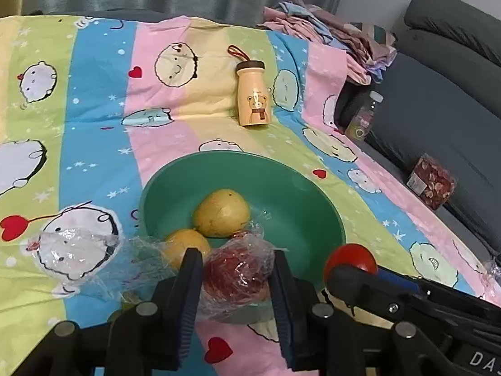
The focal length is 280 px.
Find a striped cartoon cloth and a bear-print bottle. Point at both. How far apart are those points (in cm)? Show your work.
Striped cartoon cloth: pixel (25, 145), depth: about 35.8 cm
Bear-print bottle: pixel (253, 93), depth: about 54.9 cm
Offset across the image: about 40.6 cm
Depth offset = 54.9 - 35.8 = 19.1 cm
Total distance = sqrt(offset across the image^2 + depth offset^2) = sqrt(40.6^2 + 19.1^2) = 44.9 cm
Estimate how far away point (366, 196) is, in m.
0.499
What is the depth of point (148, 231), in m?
0.240
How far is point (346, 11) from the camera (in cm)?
116.9
